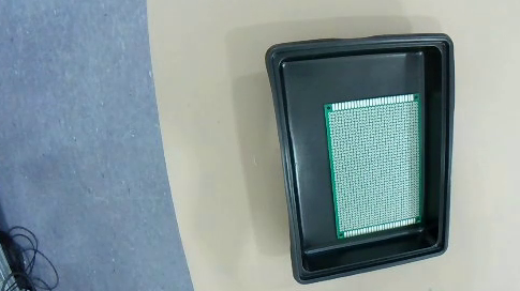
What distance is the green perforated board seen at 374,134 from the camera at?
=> Somewhere near 30.9 cm.
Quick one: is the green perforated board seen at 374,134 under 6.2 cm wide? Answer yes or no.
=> no
